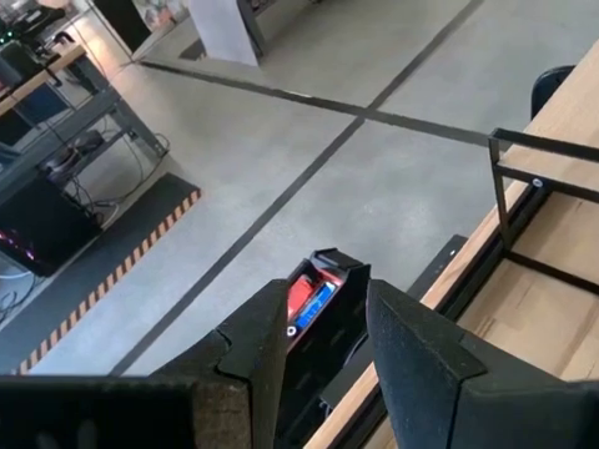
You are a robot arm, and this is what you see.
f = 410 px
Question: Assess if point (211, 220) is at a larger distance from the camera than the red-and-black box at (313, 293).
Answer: Yes.

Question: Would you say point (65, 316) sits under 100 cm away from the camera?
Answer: No.

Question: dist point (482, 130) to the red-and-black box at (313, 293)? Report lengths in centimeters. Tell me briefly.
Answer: distance from point (482, 130) to the red-and-black box at (313, 293) is roughly 119.3 cm

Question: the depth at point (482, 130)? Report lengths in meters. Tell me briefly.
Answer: Point (482, 130) lies at roughly 1.780 m from the camera.

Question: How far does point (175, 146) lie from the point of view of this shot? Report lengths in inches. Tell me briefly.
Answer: The range from the camera to point (175, 146) is 116.3 in.

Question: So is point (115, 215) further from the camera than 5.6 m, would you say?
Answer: No.

